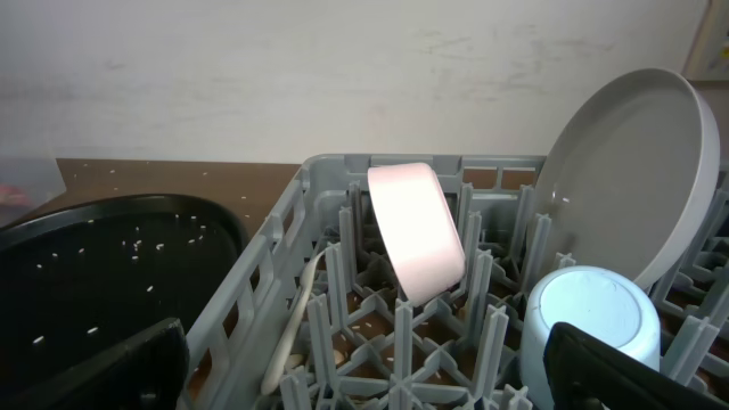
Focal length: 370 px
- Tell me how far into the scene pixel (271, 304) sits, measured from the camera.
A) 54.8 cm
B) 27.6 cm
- B
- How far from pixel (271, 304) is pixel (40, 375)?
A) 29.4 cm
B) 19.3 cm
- B
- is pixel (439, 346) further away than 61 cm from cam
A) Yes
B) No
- B
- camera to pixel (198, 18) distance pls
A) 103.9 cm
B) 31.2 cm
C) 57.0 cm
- C
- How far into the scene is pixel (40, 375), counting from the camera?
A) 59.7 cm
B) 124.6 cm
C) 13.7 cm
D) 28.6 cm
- D
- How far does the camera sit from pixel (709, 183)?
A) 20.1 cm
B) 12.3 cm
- A
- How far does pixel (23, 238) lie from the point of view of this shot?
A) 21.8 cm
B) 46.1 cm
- B
